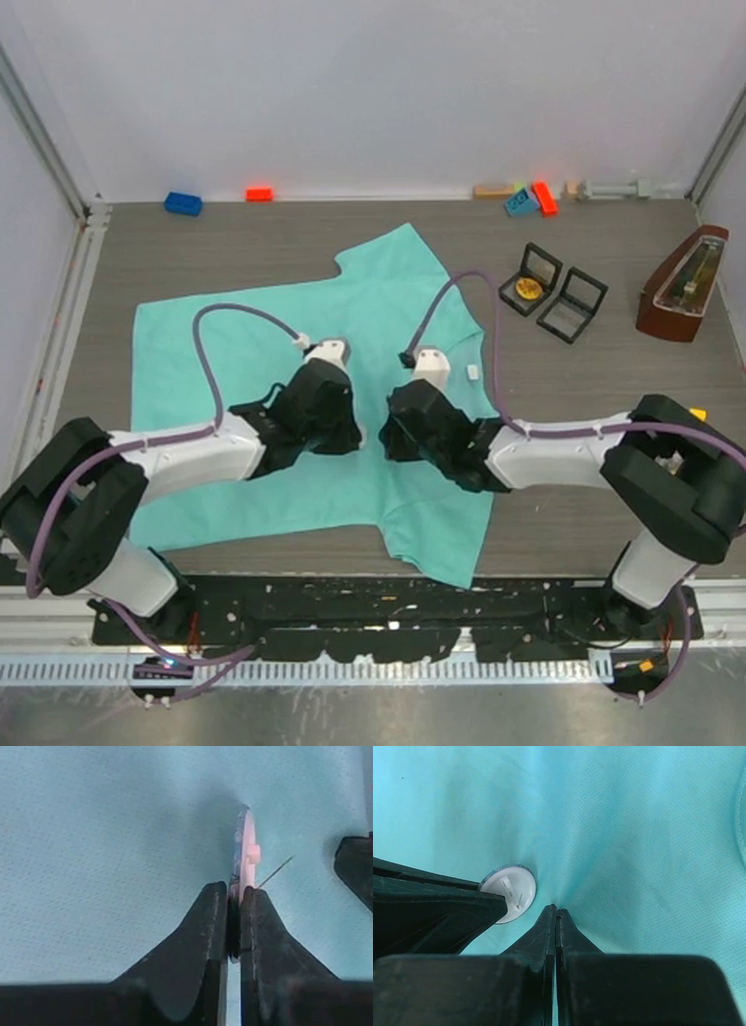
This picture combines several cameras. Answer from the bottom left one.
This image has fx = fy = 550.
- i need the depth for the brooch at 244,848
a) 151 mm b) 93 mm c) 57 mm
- a)
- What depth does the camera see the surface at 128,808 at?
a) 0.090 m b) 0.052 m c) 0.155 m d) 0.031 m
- c)
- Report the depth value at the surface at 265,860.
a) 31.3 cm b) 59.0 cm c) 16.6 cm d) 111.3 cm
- c)
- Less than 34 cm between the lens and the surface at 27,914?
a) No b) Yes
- b)
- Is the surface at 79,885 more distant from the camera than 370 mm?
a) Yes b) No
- b)
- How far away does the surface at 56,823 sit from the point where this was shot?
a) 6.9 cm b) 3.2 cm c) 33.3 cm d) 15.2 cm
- d)
